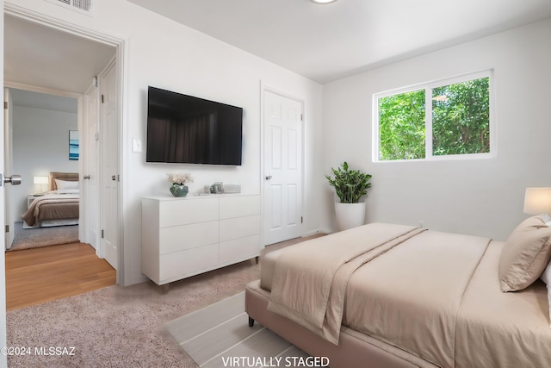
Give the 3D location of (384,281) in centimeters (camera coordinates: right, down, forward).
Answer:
(49, 44, 119)

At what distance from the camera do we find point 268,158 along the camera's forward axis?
144 inches

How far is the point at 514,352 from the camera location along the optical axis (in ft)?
2.79

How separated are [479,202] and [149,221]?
3.50 m

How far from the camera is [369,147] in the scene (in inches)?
154

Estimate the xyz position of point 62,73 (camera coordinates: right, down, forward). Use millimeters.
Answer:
(-2642, -1367, 3279)

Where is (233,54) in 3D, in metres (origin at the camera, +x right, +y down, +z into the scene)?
(-0.50, -1.55, 3.18)

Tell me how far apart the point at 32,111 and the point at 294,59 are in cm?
605

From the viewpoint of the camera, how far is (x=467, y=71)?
308 cm

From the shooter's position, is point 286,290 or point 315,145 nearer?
point 286,290

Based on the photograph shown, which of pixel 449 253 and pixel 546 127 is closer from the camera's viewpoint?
pixel 449 253

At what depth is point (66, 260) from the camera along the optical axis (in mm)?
3059

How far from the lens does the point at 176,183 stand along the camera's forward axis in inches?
96.8

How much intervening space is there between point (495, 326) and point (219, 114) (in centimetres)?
280

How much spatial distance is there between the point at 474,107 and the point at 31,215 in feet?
22.9

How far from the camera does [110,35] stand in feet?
7.38

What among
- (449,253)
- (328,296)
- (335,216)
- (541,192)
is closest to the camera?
(328,296)

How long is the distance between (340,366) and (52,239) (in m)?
4.55

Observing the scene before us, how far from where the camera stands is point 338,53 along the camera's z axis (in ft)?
10.8

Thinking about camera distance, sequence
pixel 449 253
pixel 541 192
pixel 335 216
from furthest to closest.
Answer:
pixel 335 216 > pixel 541 192 > pixel 449 253

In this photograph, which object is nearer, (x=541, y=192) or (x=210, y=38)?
(x=541, y=192)

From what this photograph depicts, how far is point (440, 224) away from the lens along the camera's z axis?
3.28m

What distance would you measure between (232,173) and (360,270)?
2186mm
